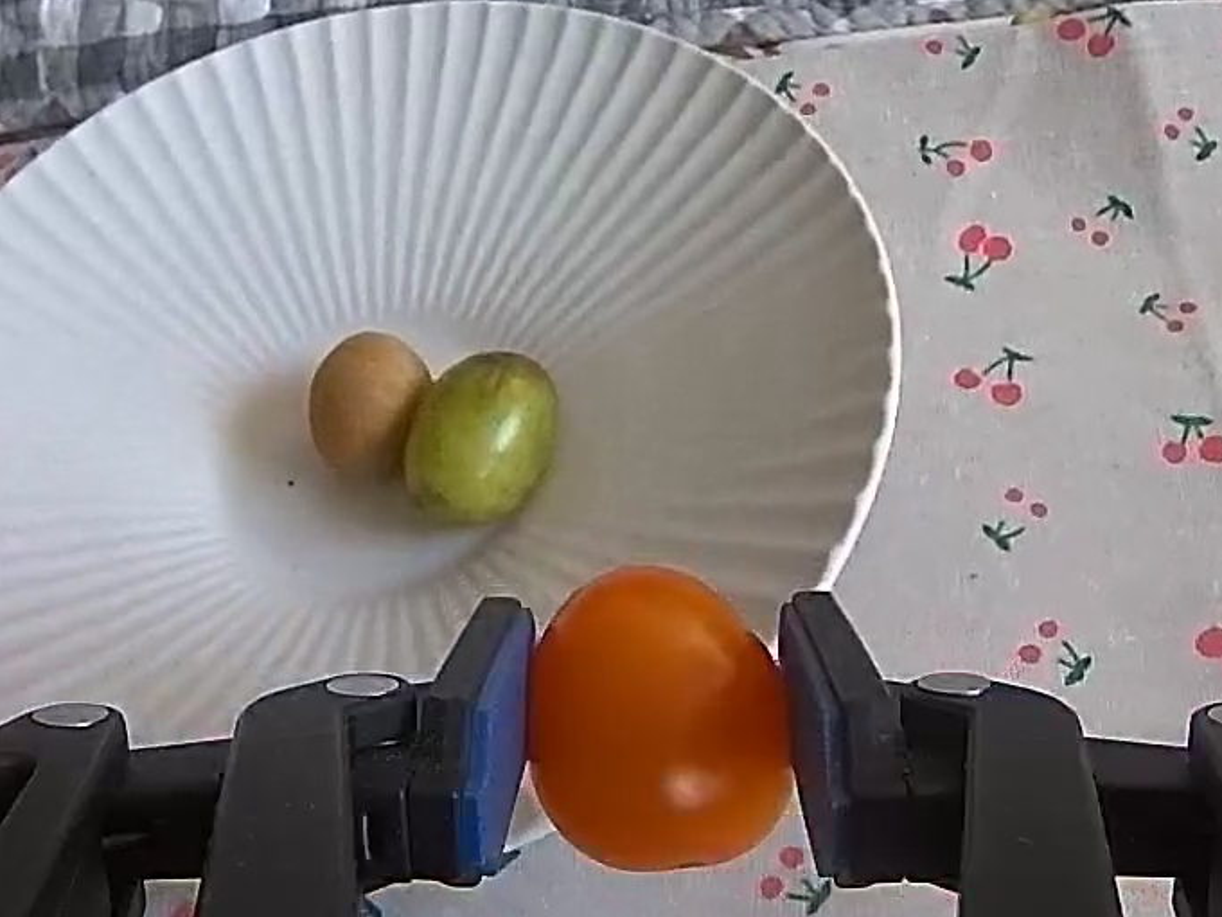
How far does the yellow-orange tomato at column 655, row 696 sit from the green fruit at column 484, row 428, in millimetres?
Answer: 131 mm.
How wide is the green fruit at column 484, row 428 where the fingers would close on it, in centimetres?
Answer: 2.9 cm.
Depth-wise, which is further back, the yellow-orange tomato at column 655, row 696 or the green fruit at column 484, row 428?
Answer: The green fruit.
